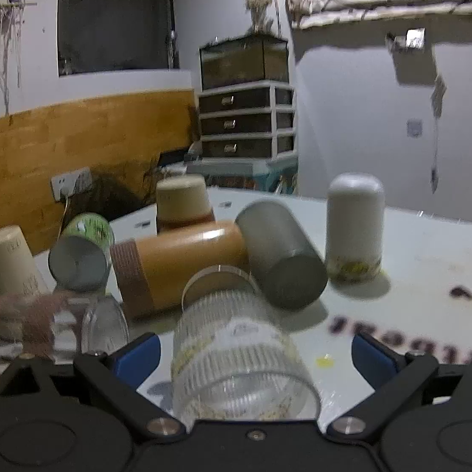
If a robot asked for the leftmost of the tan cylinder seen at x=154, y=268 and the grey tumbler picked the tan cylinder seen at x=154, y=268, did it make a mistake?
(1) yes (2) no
2
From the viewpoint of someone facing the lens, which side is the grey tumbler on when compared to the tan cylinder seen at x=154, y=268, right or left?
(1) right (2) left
2
